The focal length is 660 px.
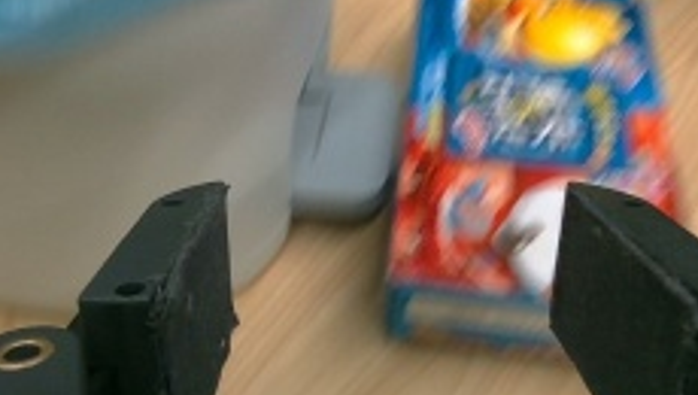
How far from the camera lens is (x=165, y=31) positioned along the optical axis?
14.0 centimetres

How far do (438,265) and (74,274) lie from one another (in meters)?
0.11

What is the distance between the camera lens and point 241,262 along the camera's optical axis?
0.22 m

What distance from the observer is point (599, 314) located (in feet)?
0.32

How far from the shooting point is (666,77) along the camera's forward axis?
329 millimetres

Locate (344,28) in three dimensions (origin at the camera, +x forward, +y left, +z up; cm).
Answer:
(34.6, 0.2, 8.6)

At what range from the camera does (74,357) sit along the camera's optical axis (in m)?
0.07

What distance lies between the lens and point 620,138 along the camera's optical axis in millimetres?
231

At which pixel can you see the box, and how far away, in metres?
(532, 141), 0.228 metres

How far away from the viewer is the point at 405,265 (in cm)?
19.6

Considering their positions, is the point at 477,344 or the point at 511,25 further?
the point at 511,25

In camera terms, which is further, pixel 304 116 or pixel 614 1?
pixel 614 1

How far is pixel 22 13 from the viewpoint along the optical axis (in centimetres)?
10.6

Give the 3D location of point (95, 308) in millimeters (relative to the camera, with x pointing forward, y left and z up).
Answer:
(74, 29, -13)

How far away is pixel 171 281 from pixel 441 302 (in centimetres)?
13.3

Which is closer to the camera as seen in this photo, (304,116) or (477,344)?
(477,344)

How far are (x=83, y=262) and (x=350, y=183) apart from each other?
92 millimetres

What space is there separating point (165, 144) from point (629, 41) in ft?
0.62
